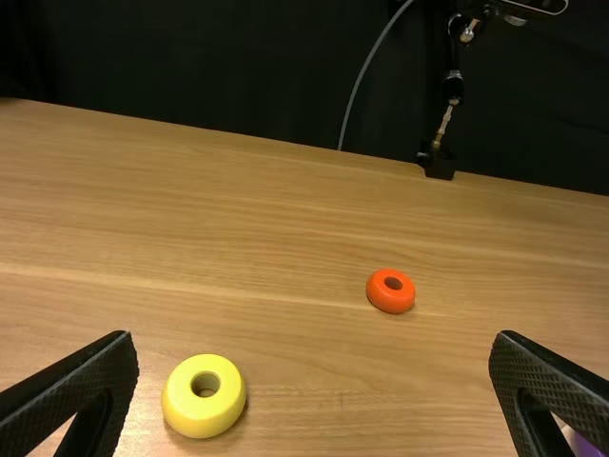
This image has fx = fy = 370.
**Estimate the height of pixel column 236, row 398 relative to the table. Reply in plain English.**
Its height is 2.0 cm.

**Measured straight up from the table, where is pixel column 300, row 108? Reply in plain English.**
It's 3.2 cm up.

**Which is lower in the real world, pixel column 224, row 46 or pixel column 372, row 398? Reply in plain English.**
It's pixel column 372, row 398.

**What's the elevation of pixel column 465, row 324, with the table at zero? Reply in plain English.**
Its height is 0.0 cm.

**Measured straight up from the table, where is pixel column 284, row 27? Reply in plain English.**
It's 15.4 cm up.

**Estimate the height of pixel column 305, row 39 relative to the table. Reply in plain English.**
It's 14.4 cm up.

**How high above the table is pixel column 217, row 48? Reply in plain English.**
Its height is 10.4 cm.

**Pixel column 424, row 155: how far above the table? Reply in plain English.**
It's 2.4 cm up.

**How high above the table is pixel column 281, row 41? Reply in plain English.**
Its height is 13.3 cm.

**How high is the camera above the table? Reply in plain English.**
The camera is at 22.7 cm.

